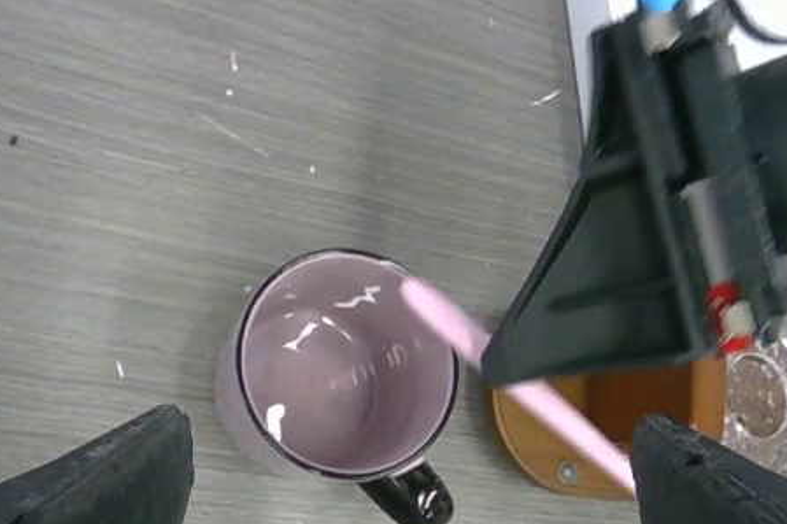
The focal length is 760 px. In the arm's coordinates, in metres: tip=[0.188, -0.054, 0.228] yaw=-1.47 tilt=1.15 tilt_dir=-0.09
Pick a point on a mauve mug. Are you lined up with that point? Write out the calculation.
Mauve mug: pixel (337, 375)
Spot straight below the gripper: (226, 483)
Offset right in the picture ~ 0.047 m
Offset up in the picture ~ 0.050 m
Picture right, in the arm's axes = (cos(yaw), sin(yaw)) = (cos(-1.47), sin(-1.47)) = (0.101, -0.995)
Picture up, in the arm's axes = (-sin(yaw), cos(yaw)) = (0.995, 0.101)
Move = offset right * picture right + offset up * picture up = 0.047 * (0.101, -0.995) + 0.050 * (0.995, 0.101) = (0.054, -0.042) m
New position = tip + move = (0.188, -0.054) + (0.054, -0.042) = (0.242, -0.096) m
Distance to move = sqrt(0.054**2 + (-0.042)**2) = 0.068 m
Lined up (within 0.02 m)? 0.068 >= 0.02, so no
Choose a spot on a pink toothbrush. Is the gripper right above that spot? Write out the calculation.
Pink toothbrush: pixel (430, 305)
Spot straight below the gripper: (226, 483)
Offset right in the picture ~ 0.057 m
Offset up in the picture ~ 0.064 m
Picture right, in the arm's axes = (cos(yaw), sin(yaw)) = (cos(-1.47), sin(-1.47)) = (0.101, -0.995)
Picture up, in the arm's axes = (-sin(yaw), cos(yaw)) = (0.995, 0.101)
Move = offset right * picture right + offset up * picture up = 0.057 * (0.101, -0.995) + 0.064 * (0.995, 0.101) = (0.069, -0.050) m
New position = tip + move = (0.188, -0.054) + (0.069, -0.050) = (0.257, -0.104) m
Distance to move = sqrt(0.069**2 + (-0.050)**2) = 0.085 m
Lined up (within 0.02 m)? 0.085 >= 0.02, so no
